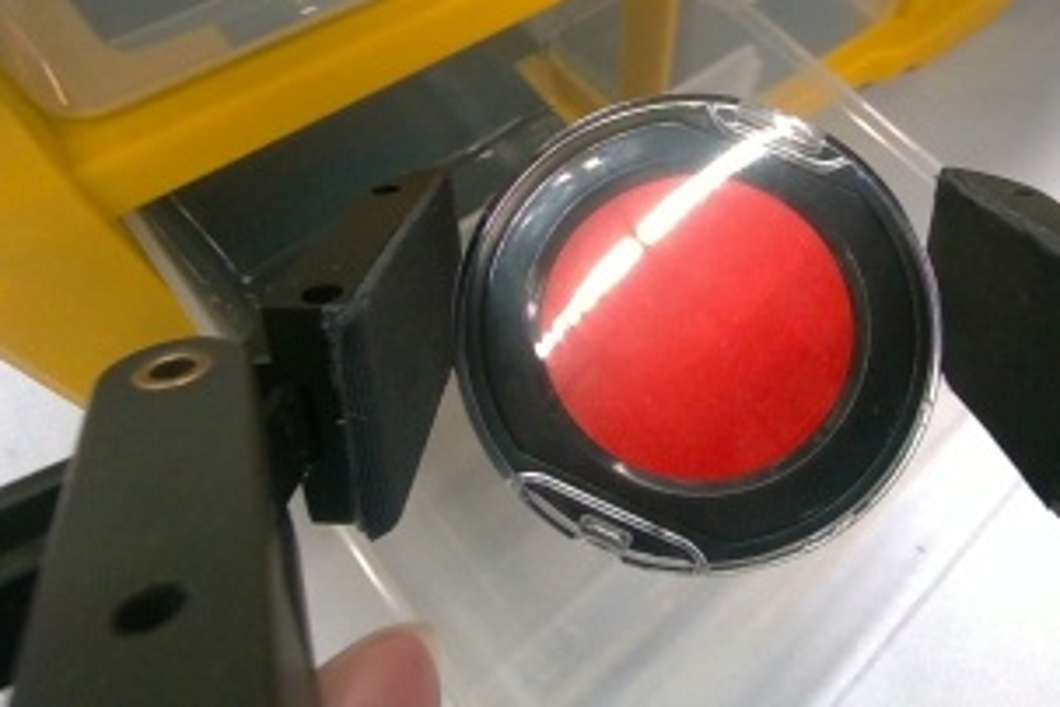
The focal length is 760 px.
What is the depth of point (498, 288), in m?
0.090
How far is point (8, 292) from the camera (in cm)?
11.1
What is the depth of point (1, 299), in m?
0.111
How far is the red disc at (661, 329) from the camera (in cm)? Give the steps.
True span ≈ 3.7 cm
Endpoints: (543, 329), (855, 329)
Apparent span = 855 - 543 = 312 px
Depth = focal length * true span / apparent span = 760 * 3.7 / 312 = 9.0 cm
